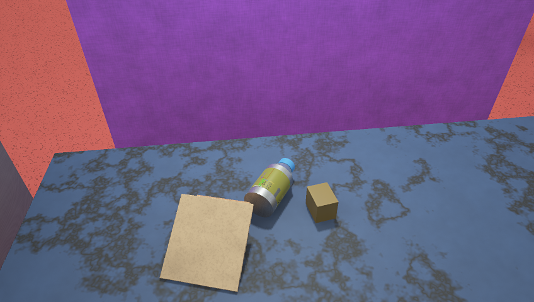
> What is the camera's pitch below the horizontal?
About 40 deg
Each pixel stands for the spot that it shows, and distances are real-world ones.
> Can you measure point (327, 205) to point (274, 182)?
About 9 centimetres
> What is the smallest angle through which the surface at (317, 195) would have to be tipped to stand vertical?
About 90 deg
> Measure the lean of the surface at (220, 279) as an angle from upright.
About 62 deg
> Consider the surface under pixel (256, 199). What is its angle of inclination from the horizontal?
About 90 deg
